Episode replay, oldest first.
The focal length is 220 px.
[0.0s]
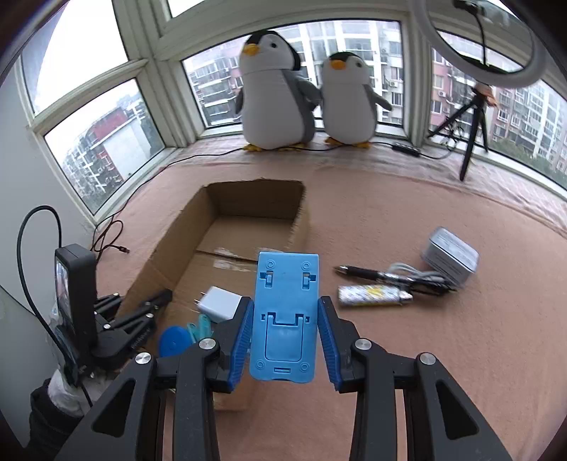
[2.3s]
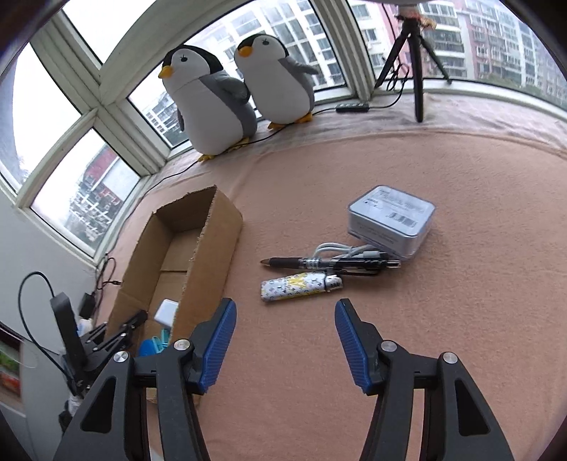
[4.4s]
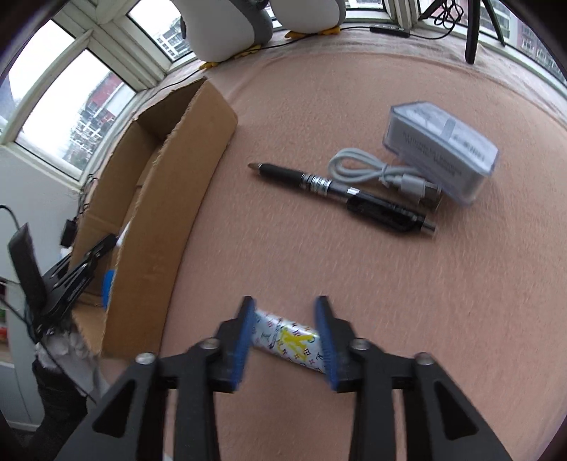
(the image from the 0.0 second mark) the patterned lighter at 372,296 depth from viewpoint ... 21.3 centimetres
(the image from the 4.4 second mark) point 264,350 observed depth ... 13.0 centimetres
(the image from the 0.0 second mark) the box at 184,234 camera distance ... 29.1 centimetres
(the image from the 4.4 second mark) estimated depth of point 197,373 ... 5.9 centimetres
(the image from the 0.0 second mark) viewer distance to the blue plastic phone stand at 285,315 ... 11.8 centimetres
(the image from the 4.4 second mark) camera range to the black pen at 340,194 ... 13.3 centimetres
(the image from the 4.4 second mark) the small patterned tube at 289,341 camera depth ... 11.5 centimetres
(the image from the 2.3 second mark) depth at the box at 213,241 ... 23.4 centimetres
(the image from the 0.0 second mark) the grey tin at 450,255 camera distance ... 18.1 centimetres
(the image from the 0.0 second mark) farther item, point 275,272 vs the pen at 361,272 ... the pen at 361,272
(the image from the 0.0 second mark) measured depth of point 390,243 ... 26.2 centimetres
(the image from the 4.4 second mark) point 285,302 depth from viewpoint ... 13.5 centimetres
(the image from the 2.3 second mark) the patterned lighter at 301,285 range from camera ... 20.4 centimetres
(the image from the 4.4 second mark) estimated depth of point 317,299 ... 12.2 centimetres
